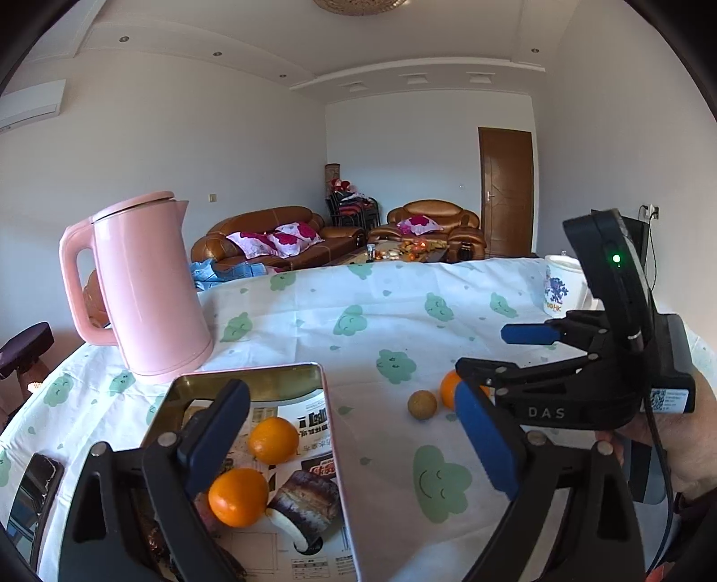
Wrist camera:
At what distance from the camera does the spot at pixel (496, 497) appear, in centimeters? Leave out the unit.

13.9

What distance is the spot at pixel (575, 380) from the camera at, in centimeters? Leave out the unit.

10.1

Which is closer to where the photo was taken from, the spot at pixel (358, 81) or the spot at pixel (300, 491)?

spot at pixel (300, 491)

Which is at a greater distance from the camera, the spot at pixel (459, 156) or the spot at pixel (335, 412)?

spot at pixel (459, 156)

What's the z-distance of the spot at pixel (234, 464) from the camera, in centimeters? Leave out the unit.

18.2

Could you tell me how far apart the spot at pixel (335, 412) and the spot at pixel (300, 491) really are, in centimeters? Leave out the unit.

11.4

